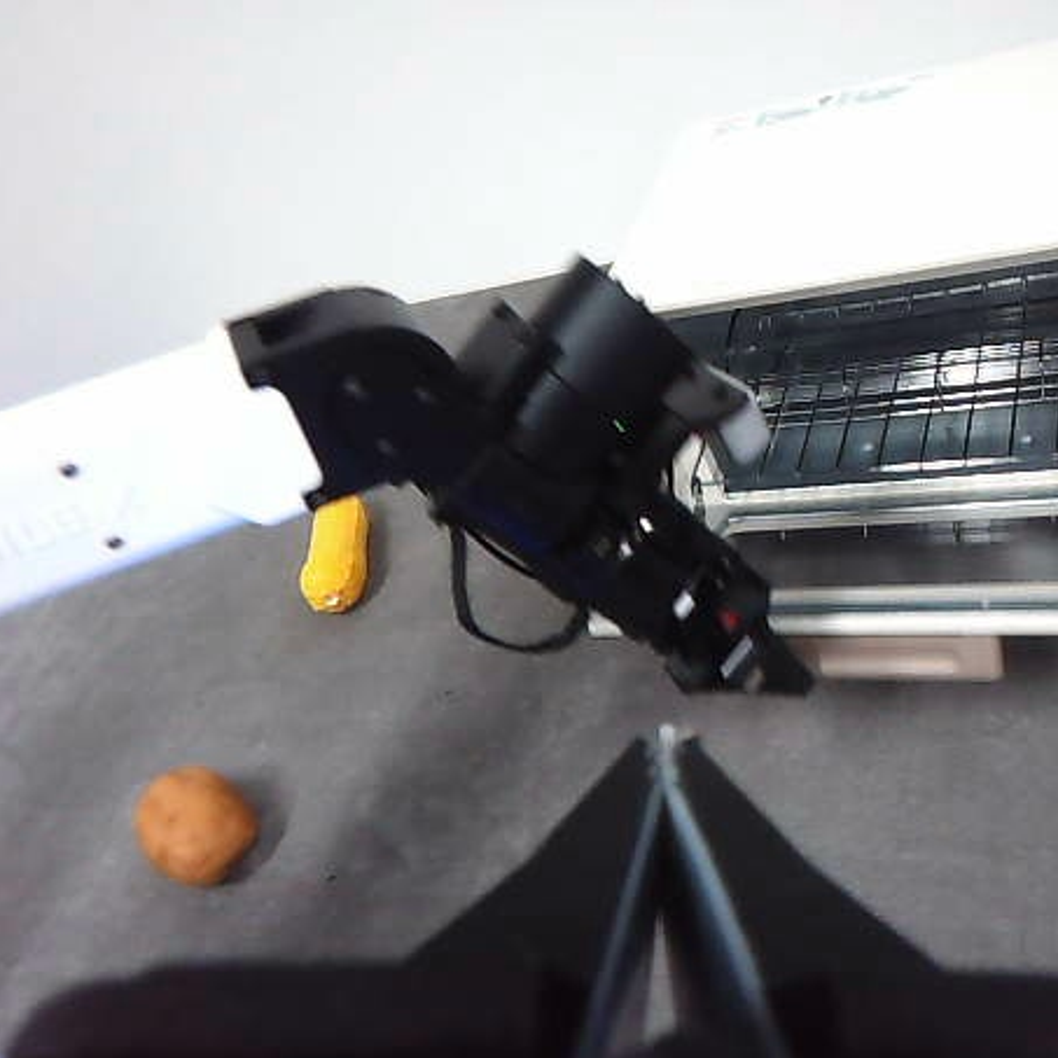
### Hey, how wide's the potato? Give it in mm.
Around 74 mm.

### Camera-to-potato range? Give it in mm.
Around 629 mm.

